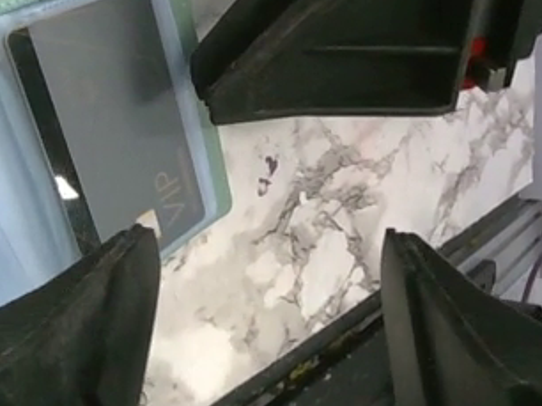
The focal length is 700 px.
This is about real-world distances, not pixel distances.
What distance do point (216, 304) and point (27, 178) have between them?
11.0 centimetres

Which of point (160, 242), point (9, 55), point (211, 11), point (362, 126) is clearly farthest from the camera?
point (362, 126)

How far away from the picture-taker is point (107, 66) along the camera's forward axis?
211 millimetres

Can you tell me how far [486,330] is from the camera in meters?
0.090

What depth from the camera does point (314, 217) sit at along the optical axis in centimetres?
35.0

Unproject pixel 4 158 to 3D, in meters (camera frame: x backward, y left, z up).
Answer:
(-0.197, 0.075, 0.013)

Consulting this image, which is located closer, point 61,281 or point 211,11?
point 61,281

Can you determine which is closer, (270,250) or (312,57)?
(312,57)

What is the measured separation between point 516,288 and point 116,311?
2.142ft

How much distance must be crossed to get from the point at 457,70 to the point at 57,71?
0.392 ft

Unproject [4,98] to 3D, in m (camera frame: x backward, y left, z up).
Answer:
(-0.190, 0.073, 0.029)

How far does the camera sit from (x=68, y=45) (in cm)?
19.9

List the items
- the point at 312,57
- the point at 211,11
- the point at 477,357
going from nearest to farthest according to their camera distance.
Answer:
the point at 477,357 < the point at 312,57 < the point at 211,11

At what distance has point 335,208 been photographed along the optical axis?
14.56 inches

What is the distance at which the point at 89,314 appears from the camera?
0.346 feet

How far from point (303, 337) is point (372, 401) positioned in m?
0.106

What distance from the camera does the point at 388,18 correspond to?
0.673 feet

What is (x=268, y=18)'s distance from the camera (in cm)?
22.9

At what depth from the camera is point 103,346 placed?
11.3 cm

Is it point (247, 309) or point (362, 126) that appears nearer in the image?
point (247, 309)

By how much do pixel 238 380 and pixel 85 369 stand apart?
0.211 meters

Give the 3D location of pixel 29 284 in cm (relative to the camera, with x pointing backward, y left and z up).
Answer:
(-20.5, 7.0, -2.3)

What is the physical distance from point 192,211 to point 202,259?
1.40 inches
